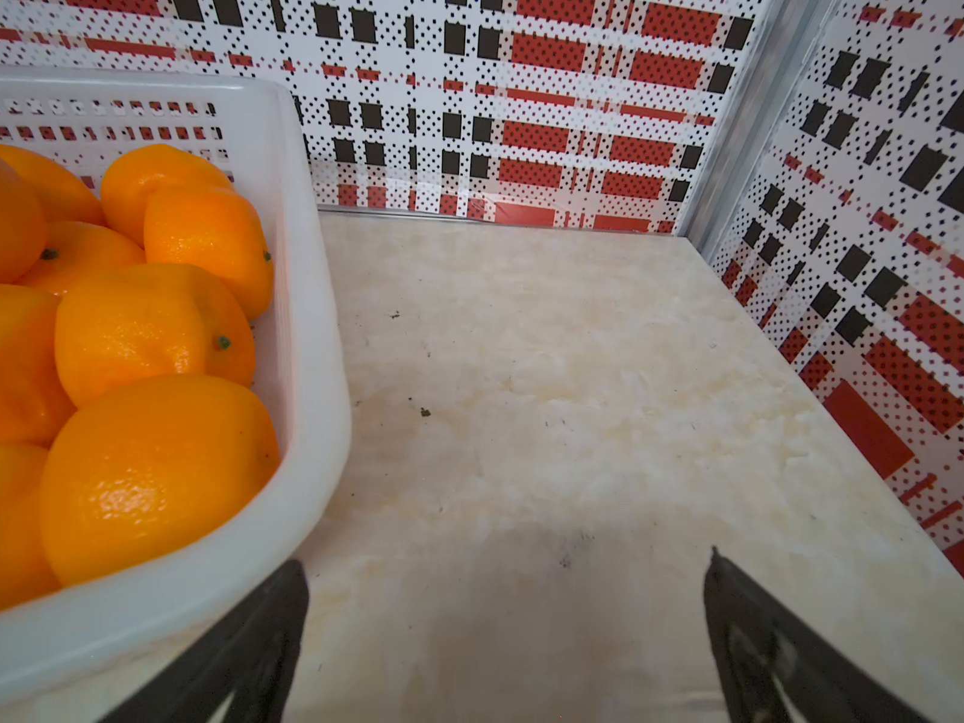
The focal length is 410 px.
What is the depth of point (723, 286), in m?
0.412
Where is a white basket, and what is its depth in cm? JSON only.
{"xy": [82, 116], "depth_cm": 26.0}
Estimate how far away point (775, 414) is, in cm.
29.1
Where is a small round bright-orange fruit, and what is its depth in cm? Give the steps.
Location: (159, 167)
Opposite edges: (106, 216), (198, 157)
Apparent size = sqrt((198 - 106)**2 + (216 - 157)**2) = 109 px
Physical size ~ 6.2 cm
Distance from the camera = focal length * physical size / apparent size = 410 * 6.2 / 109 = 23.3 cm
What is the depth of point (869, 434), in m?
0.287
